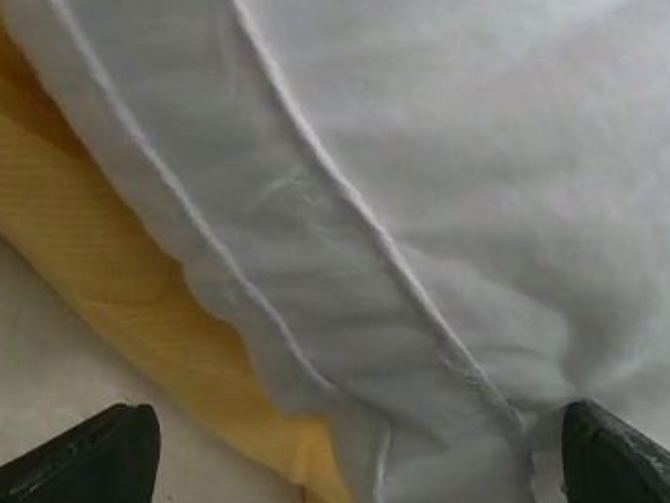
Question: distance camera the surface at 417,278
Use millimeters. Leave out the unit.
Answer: 130

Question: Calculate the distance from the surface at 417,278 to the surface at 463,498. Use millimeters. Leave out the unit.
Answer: 48

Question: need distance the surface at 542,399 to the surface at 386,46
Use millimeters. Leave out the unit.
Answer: 67

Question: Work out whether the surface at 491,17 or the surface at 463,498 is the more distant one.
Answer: surface at 463,498

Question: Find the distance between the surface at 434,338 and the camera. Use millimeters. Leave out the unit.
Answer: 134

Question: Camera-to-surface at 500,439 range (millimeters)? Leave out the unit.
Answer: 142

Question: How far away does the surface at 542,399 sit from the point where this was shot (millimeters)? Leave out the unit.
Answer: 139

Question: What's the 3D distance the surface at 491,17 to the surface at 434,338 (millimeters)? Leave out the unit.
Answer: 53

